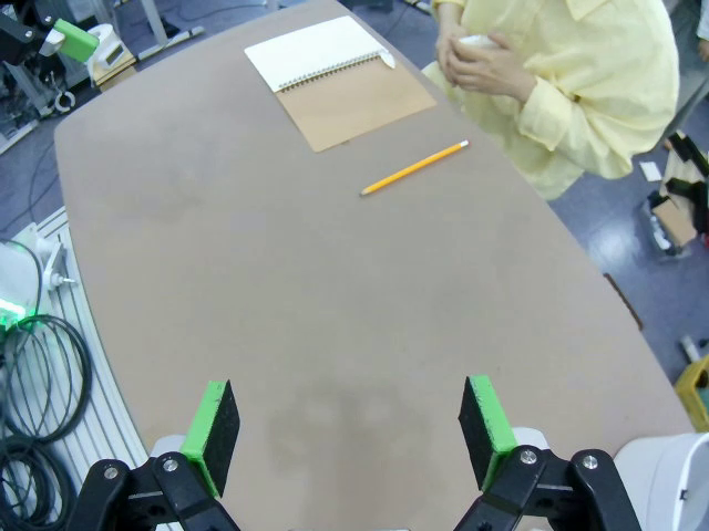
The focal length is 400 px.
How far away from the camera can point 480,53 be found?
1.633 feet

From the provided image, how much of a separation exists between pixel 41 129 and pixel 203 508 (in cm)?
253.1

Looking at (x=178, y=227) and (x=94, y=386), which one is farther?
(x=94, y=386)

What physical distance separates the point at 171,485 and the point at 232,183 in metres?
0.48

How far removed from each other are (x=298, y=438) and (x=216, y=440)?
12.44 inches

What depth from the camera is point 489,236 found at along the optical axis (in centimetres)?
49.0

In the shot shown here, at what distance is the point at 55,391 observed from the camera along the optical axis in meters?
0.53

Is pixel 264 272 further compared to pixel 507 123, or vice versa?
pixel 507 123

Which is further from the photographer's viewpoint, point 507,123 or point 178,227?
point 507,123

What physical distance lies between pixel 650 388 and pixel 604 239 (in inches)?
52.26

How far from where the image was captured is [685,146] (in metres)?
1.69

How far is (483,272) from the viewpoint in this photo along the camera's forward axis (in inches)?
18.59

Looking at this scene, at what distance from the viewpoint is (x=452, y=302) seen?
0.46 meters

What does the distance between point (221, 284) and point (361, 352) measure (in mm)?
183

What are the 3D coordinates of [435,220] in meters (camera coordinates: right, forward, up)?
(0.100, 0.496, 0.070)

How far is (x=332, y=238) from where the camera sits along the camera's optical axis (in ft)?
1.58

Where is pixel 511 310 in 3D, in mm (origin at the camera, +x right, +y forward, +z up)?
(185, 456, -40)

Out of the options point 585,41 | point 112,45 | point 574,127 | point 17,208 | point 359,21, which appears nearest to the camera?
point 585,41

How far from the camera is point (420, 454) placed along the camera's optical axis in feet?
1.30

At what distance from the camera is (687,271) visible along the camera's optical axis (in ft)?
4.83

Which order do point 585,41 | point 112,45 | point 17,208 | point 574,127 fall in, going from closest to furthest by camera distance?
point 585,41 → point 574,127 → point 112,45 → point 17,208

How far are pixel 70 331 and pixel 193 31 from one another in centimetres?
200.6

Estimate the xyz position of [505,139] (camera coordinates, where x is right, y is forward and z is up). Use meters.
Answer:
(0.287, 0.706, 0.263)
